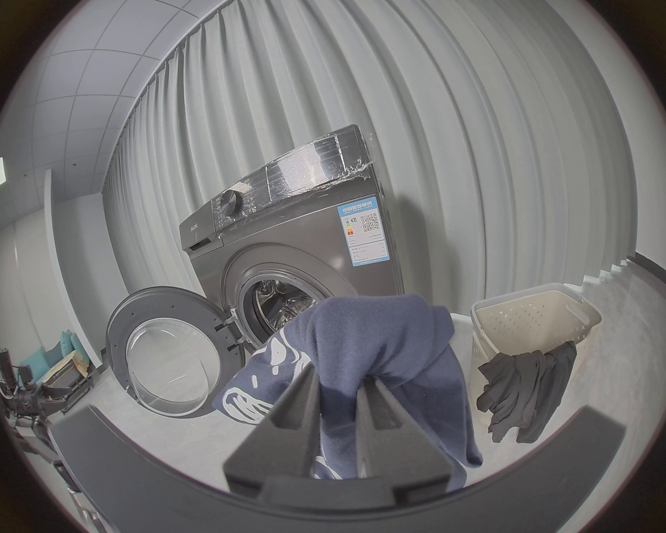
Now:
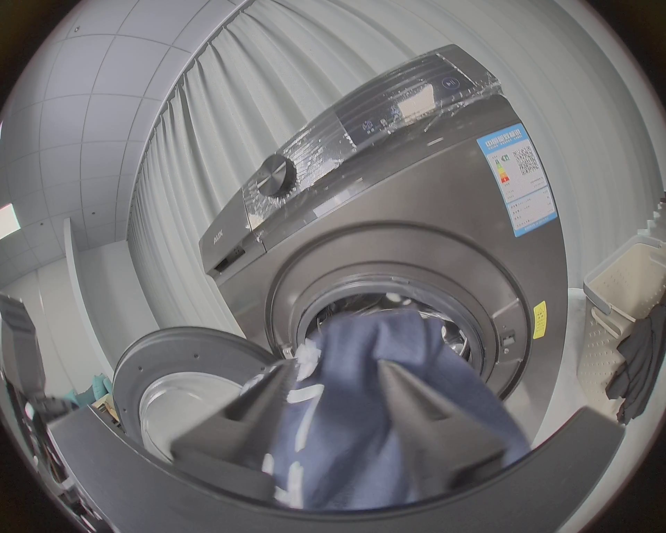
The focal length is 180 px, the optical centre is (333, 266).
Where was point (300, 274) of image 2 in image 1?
[242, 262]
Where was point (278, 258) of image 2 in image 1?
[230, 250]
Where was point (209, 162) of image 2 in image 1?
[193, 137]
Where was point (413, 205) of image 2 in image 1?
[297, 238]
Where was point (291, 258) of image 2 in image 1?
[237, 252]
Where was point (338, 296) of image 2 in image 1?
[261, 279]
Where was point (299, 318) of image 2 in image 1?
[240, 288]
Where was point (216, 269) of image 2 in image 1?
[191, 248]
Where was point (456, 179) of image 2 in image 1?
[320, 229]
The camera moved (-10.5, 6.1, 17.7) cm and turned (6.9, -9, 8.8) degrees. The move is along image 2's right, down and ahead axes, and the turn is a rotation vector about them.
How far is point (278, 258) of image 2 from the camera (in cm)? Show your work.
In image 1: (230, 250)
Lens distortion: too large to triangulate
Depth: about 27.3 cm
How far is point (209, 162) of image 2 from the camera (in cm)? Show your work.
In image 1: (193, 137)
Lens distortion: too large to triangulate
Depth: about 94.1 cm
